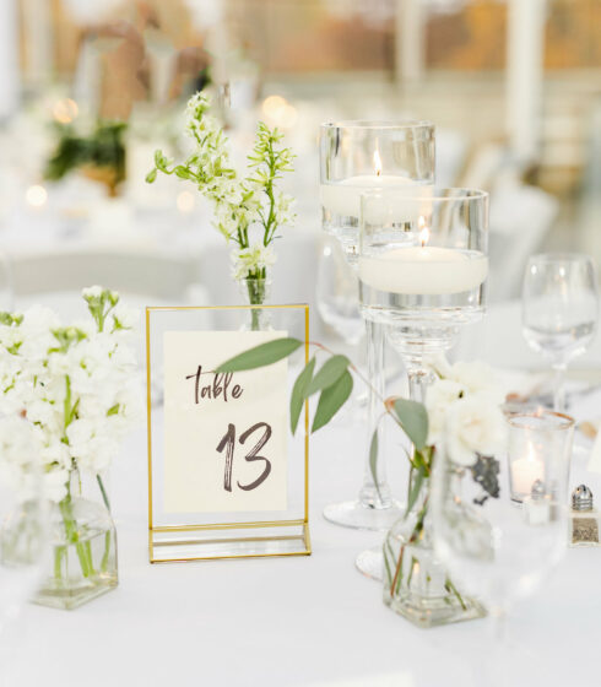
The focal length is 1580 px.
1. Depth of the spot at pixel (401, 540) from the viewer? Use a full sentence.
The spot at pixel (401, 540) has a depth from the camera of 117 centimetres.
2. Need to know if the glass bud vase at pixel (421, 572) is further from the camera than the glass candle holder with stem at pixel (339, 212).
no
3. Quick one: depth of the tall glass candle holder at pixel (420, 326)? Use a full sentence.
The tall glass candle holder at pixel (420, 326) appears at a camera distance of 124 centimetres.
4. Give the depth of the white flower arrangement at pixel (237, 189) relative to the camera. Use a full sentence.
The depth of the white flower arrangement at pixel (237, 189) is 125 centimetres.
5. What's the camera depth reading for the spot at pixel (412, 328)? Use a full sentence.
The distance from the camera to the spot at pixel (412, 328) is 125 centimetres.
6. Tell me the distance from the camera to the spot at pixel (228, 216). Use a full sentence.
The spot at pixel (228, 216) sits 127 centimetres from the camera.
7. what is distance of the spot at pixel (451, 409) to the camera
Use a full sentence.
Measured from the camera, the spot at pixel (451, 409) is 110 centimetres away.
